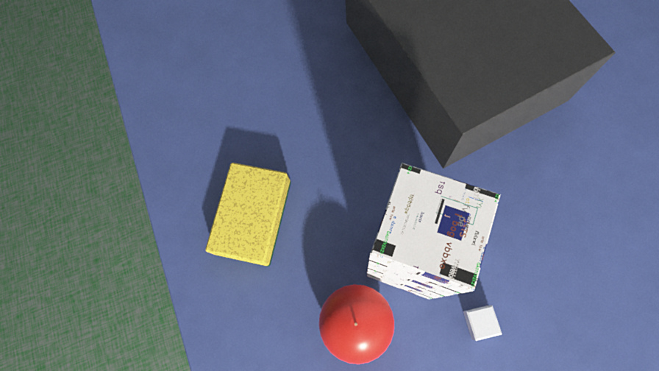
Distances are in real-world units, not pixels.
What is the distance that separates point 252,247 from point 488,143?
0.951 feet

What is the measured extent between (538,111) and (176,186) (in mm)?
419

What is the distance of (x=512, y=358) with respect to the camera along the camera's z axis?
1.381 ft

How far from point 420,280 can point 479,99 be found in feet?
0.61

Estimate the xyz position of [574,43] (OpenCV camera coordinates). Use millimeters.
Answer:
(237, -137, 407)

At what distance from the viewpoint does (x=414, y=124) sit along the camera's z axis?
496mm

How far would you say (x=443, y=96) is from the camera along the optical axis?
0.40 metres

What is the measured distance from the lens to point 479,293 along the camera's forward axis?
1.446ft

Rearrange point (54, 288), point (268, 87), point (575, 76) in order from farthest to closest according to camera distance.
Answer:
point (54, 288), point (268, 87), point (575, 76)

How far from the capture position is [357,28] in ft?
1.70

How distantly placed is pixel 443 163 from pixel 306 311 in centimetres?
22.1

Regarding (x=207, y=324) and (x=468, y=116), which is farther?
(x=207, y=324)

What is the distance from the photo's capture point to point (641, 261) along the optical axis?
1.437 ft

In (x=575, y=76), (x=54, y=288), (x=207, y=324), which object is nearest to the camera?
(x=575, y=76)

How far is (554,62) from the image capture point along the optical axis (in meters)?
0.40

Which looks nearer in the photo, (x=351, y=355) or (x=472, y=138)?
(x=351, y=355)

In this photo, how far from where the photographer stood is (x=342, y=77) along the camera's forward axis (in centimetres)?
52.5

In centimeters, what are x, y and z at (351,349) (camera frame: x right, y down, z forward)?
(2.0, 14.6, 37.7)

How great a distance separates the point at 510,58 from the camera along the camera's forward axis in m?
0.41

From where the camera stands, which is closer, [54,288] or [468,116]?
[468,116]

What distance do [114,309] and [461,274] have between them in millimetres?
1284

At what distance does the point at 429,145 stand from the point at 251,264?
9.54 inches

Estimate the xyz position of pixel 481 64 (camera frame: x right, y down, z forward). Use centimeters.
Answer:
(14.7, -11.7, 40.7)
